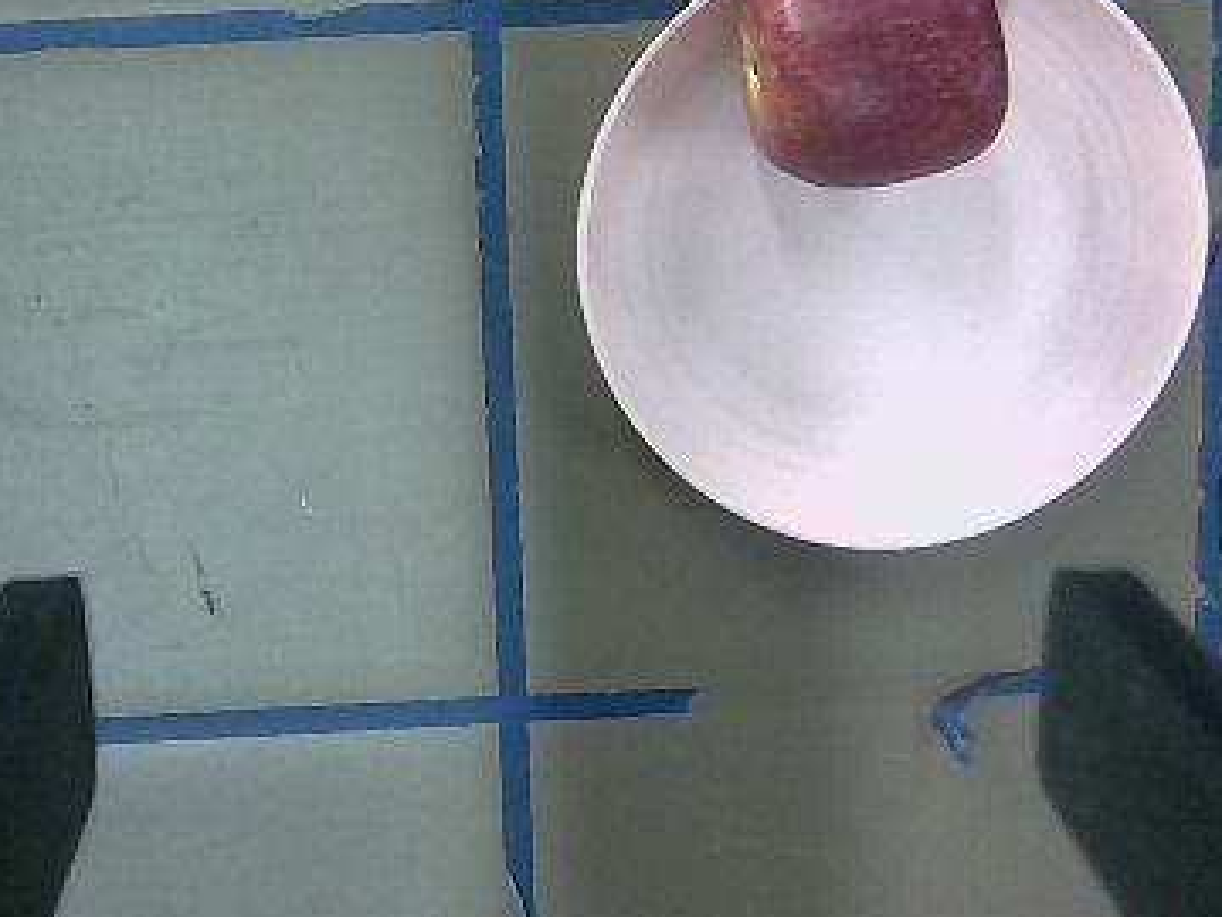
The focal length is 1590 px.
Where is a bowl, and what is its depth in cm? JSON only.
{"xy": [891, 368], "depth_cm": 52.5}
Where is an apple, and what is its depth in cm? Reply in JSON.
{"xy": [870, 32], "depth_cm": 43.7}
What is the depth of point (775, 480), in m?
0.516
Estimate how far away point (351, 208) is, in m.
0.520
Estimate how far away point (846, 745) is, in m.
0.550
